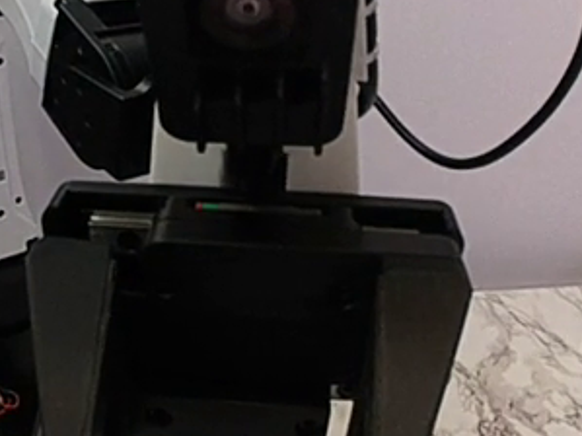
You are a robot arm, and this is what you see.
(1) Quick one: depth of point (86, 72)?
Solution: 25.6 cm
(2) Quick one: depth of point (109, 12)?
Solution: 27.4 cm
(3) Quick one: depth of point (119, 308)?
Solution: 13.5 cm
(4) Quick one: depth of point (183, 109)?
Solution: 12.4 cm
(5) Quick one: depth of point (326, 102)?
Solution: 12.3 cm
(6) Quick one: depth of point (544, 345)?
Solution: 69.6 cm
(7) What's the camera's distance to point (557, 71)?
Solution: 81.0 cm
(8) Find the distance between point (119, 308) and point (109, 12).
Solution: 18.1 cm
